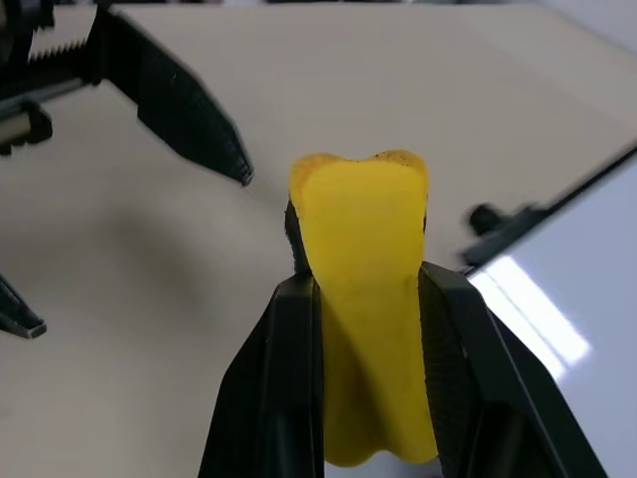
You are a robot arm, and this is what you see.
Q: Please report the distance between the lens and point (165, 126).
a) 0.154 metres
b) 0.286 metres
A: a
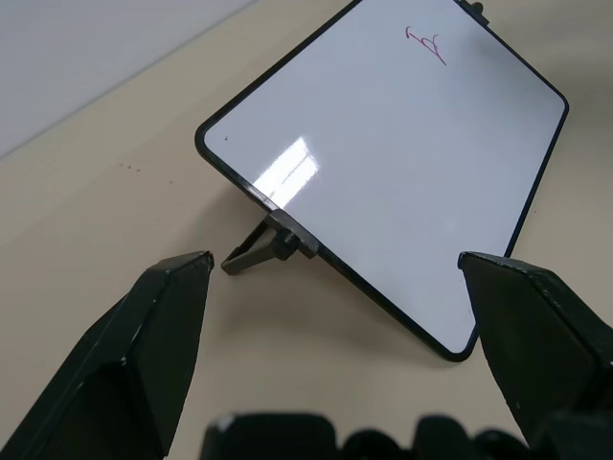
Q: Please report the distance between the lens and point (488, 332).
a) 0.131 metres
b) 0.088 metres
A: b
